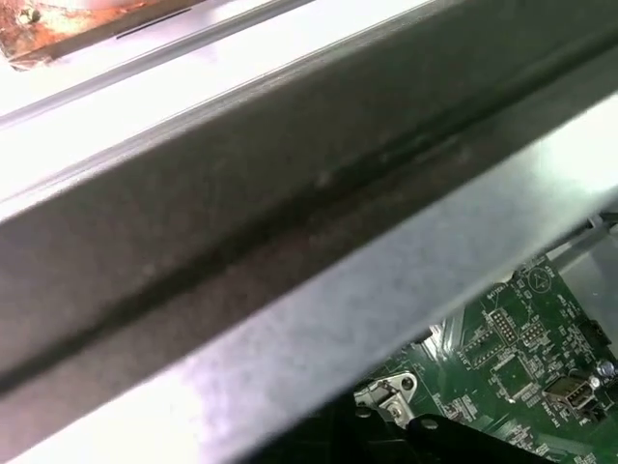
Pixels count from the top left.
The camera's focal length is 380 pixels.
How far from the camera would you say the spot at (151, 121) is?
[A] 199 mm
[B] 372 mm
A
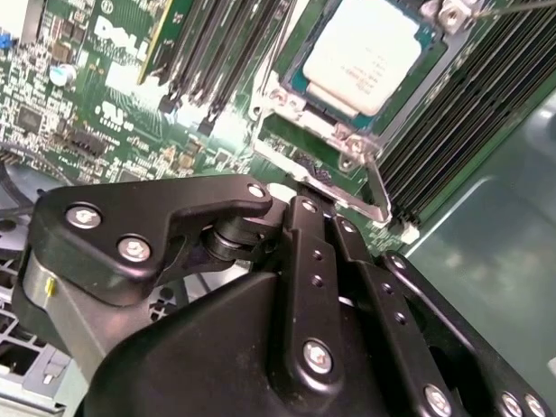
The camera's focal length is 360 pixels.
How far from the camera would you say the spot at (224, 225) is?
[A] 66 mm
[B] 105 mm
B
